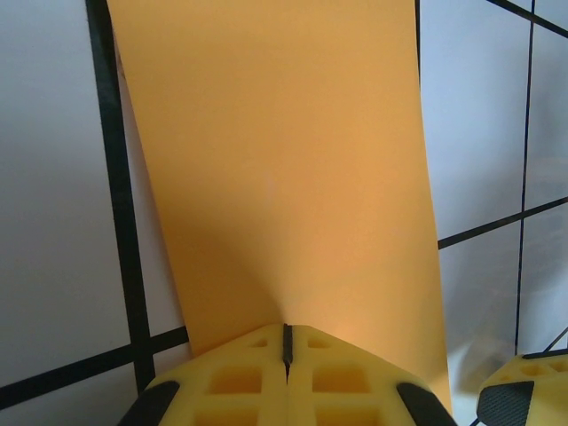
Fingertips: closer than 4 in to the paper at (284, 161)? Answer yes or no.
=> Yes
